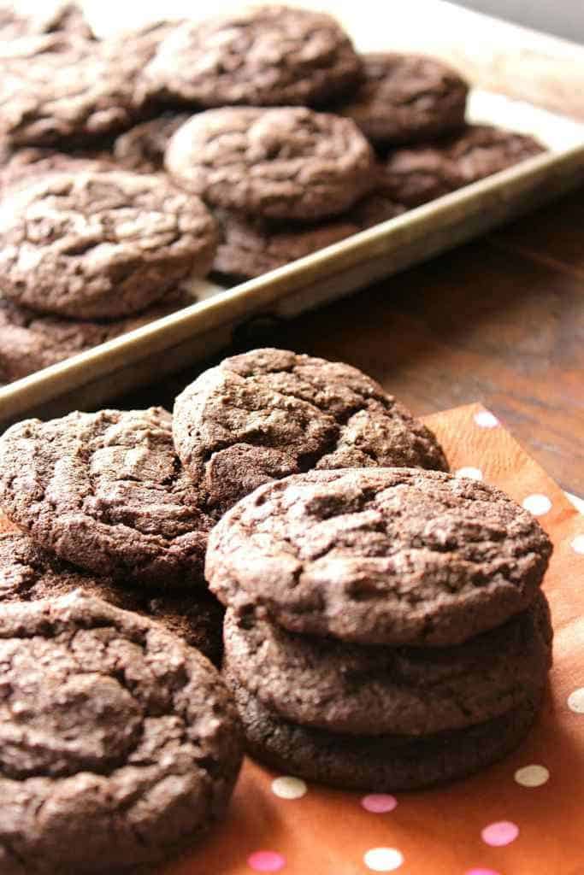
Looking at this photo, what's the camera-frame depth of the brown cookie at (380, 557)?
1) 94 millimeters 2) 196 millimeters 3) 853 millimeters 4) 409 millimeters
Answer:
4) 409 millimeters
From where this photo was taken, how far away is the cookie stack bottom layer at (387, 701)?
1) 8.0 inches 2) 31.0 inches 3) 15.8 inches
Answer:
3) 15.8 inches
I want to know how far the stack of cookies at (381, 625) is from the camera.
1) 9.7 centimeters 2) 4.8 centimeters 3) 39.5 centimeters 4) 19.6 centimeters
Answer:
3) 39.5 centimeters
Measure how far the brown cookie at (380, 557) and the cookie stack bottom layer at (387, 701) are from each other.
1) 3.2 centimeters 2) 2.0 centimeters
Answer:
1) 3.2 centimeters
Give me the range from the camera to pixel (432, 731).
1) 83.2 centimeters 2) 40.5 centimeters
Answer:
2) 40.5 centimeters
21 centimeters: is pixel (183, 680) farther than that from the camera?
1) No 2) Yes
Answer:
2) Yes
